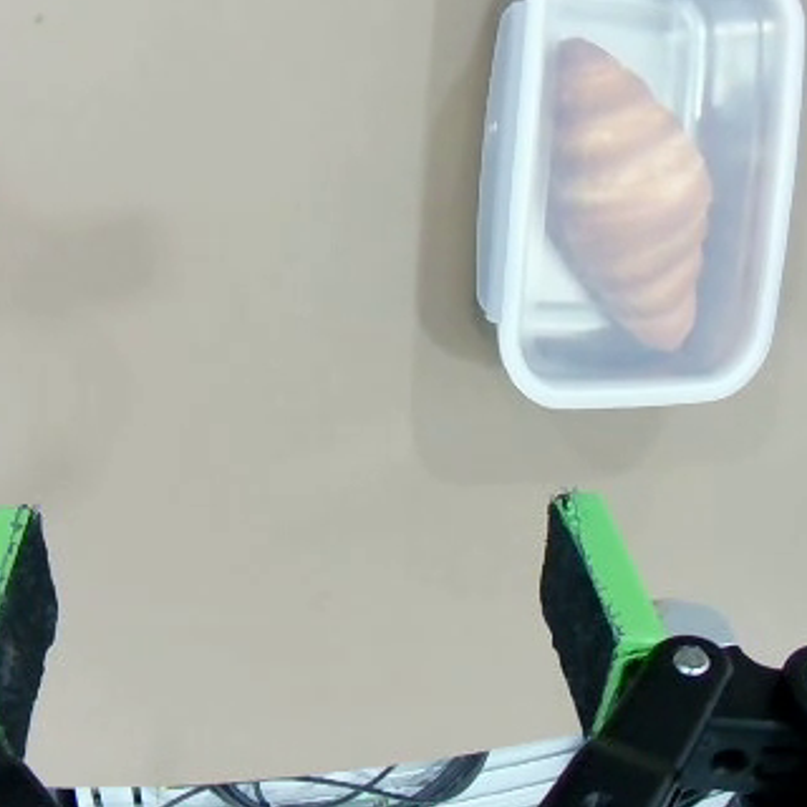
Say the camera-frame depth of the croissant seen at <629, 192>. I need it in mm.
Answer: 415 mm
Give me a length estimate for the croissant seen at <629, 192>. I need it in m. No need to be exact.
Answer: 0.12 m
